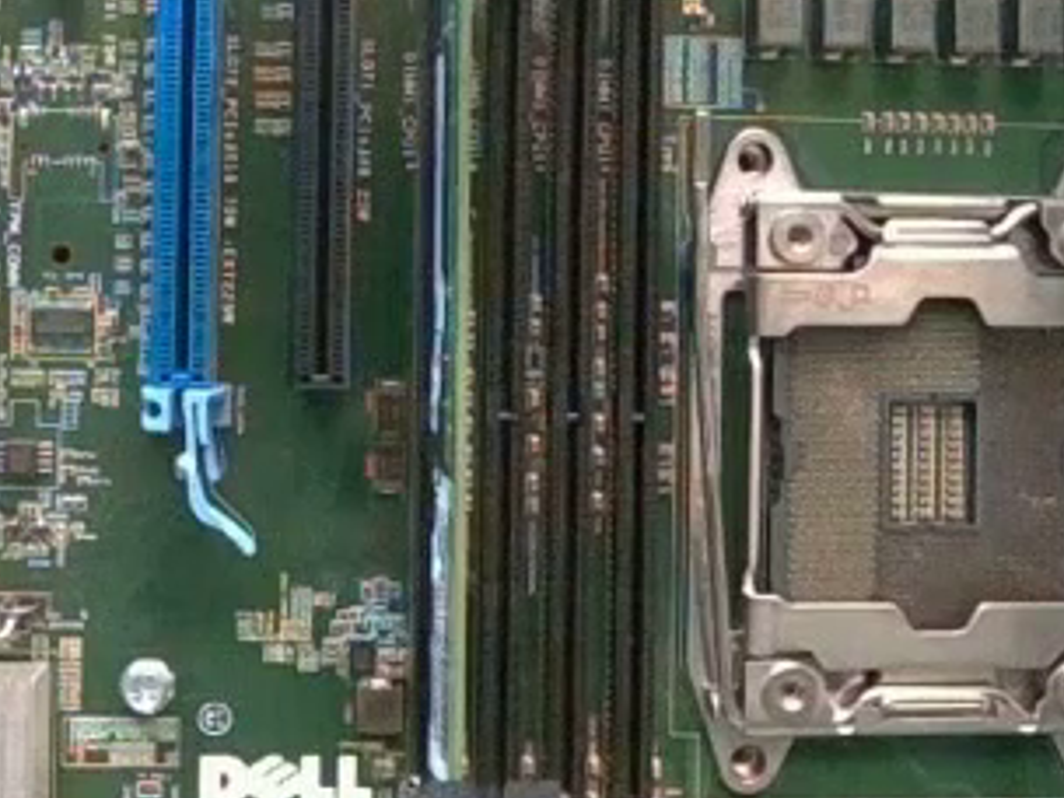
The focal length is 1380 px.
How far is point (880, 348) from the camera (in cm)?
21.6
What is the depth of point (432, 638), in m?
0.210
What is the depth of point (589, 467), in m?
0.214
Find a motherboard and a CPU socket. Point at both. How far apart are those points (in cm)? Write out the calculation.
Motherboard: at (330, 194), depth ≈ 21.1 cm
CPU socket: at (936, 533), depth ≈ 21.7 cm
Offset in the image plane ≈ 10.9 cm
Depth offset = 21.7 − 21.1 = 0.6 cm
Total distance = √(offset in the image plane² + depth offset²) = √(10.9² + 0.6²) = 10.9 cm
